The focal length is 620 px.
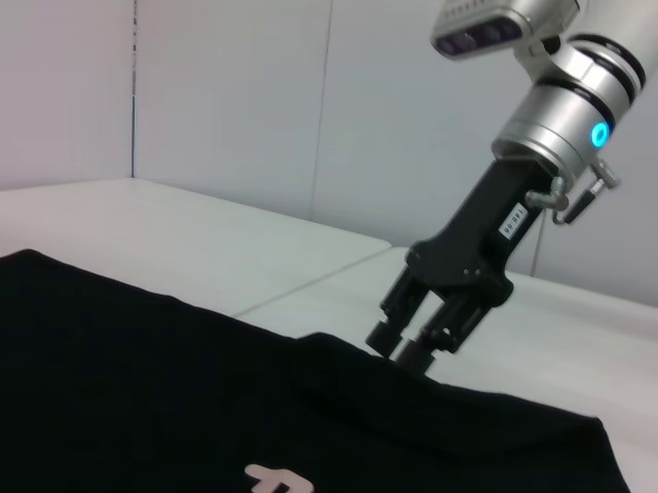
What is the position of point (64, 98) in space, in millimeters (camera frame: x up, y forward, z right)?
(245, 1015, -413)

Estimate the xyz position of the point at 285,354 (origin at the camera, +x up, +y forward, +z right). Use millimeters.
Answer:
(-91, 540, -32)

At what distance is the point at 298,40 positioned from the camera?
0.976 meters

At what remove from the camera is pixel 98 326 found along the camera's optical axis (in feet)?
1.858

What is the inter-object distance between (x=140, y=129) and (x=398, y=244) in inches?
20.31

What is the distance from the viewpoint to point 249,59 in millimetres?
1017

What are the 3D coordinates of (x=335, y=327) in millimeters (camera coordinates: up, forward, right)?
(-78, 630, 14)

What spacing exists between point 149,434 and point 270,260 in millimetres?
414

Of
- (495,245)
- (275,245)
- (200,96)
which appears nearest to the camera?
(495,245)

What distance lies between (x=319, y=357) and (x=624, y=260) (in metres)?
0.519

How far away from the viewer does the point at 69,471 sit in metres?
0.375

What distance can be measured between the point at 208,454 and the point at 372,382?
0.486ft

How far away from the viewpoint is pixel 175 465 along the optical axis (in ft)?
1.275

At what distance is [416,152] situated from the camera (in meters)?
0.940

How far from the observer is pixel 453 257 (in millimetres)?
422

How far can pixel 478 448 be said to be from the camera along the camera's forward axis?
43.3 centimetres

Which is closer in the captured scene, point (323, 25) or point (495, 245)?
point (495, 245)

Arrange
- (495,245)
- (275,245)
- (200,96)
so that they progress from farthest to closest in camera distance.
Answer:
(200,96) → (275,245) → (495,245)

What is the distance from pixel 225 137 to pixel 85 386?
671 mm

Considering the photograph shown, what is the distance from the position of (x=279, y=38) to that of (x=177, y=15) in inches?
7.61

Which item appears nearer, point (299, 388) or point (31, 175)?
point (299, 388)

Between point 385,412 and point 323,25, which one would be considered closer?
point 385,412

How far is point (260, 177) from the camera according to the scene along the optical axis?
1.063 meters
